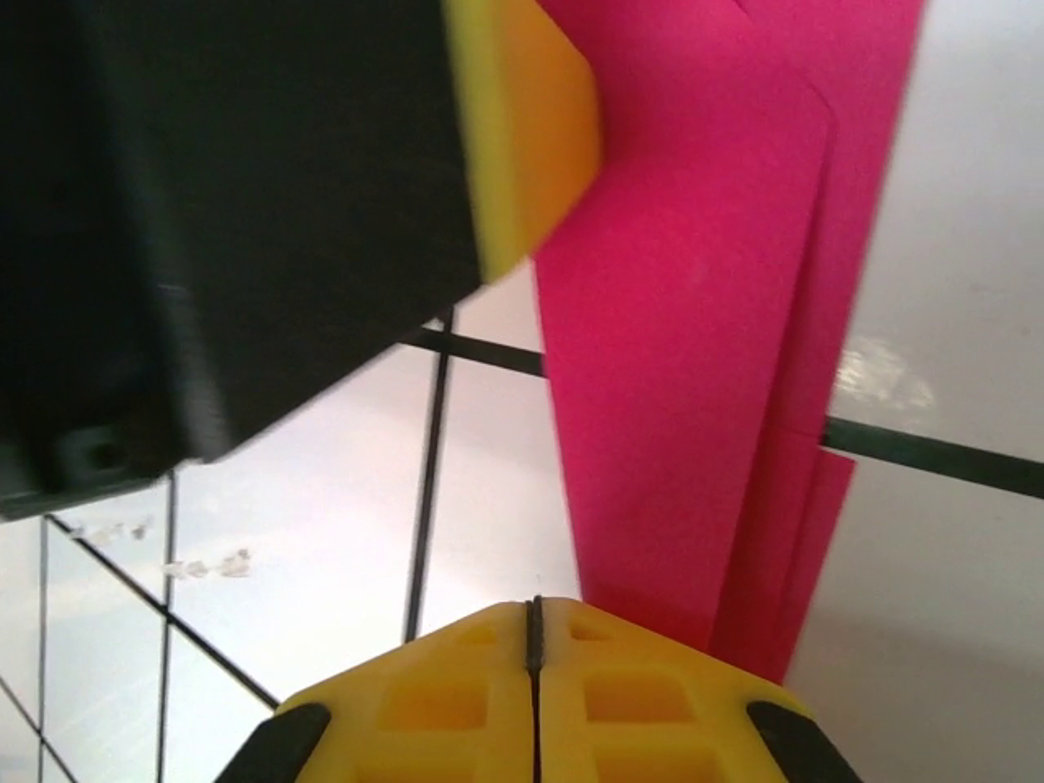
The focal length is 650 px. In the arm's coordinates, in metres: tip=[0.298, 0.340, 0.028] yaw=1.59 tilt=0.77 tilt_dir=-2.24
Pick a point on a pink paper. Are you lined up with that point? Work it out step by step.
Pink paper: pixel (669, 276)
Spot straight below the gripper: (592, 607)
Error right in the image ≈ 0.016 m
Error up in the image ≈ 0.052 m
Image right, in the arm's axes = (cos(yaw), sin(yaw)) = (cos(1.59), sin(1.59)) = (-0.019, 1.000)
Image up, in the arm's axes = (-sin(yaw), cos(yaw)) = (-1.000, -0.019)
Move = error right * image right + error up * image up = 0.016 * (-0.019, 1.000) + 0.052 * (-1.000, -0.019) = (-0.052, 0.015) m
New position = tip + move = (0.298, 0.340) + (-0.052, 0.015) = (0.246, 0.355) m
Distance to move = sqrt((-0.052)^2 + 0.015^2) = 0.054 m
Lined up (within 0.02 m)? 0.054 >= 0.02, so no
